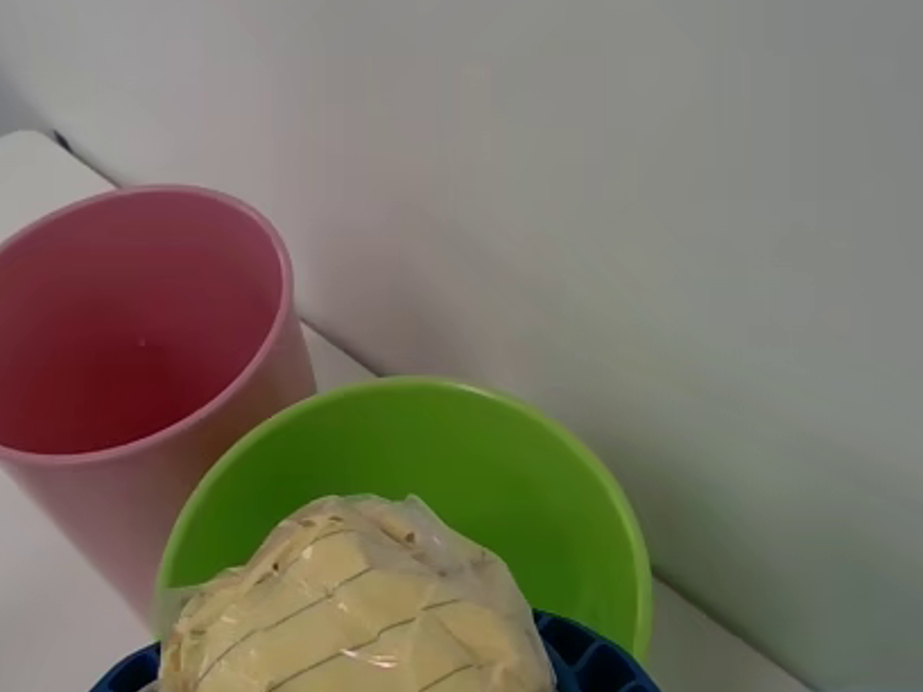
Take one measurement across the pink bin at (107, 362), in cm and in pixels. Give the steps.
Actual size ≈ 15.3 cm
Edge pixels: (20, 482), (271, 228)
Apparent size = √((271 - 20)² + (482 - 228)²) = 357 px
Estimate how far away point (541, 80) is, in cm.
34.3
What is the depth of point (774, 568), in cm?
41.8
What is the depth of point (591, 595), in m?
0.338
